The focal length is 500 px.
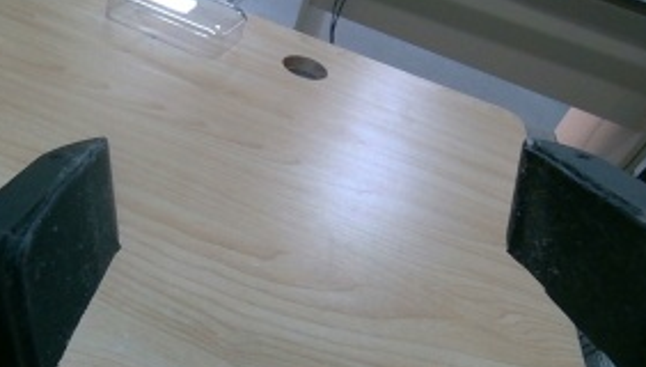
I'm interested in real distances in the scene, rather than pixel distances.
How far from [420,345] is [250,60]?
320mm

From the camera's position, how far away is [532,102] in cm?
149.2

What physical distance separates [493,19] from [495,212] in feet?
3.557

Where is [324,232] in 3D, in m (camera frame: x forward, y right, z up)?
(0.333, 0.000, -0.032)

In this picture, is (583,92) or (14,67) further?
(583,92)

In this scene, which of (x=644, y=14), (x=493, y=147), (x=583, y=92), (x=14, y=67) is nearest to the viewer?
(x=14, y=67)

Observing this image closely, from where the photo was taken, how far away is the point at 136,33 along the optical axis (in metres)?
0.472

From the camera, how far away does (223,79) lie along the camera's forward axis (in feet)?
1.466

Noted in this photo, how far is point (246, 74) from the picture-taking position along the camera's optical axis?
46.6cm

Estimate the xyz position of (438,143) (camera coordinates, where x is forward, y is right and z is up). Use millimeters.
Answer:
(465, 105, 37)

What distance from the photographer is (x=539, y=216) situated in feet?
0.317

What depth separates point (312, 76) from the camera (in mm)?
498

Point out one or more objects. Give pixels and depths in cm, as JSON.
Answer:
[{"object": "lid", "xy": [172, 12], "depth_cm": 46.9}]

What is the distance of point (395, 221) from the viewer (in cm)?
36.3

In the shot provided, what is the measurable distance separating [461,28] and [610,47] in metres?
0.375

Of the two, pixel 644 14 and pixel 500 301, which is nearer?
pixel 500 301

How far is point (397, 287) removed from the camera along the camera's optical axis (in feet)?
1.037

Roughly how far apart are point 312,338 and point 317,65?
0.327 m
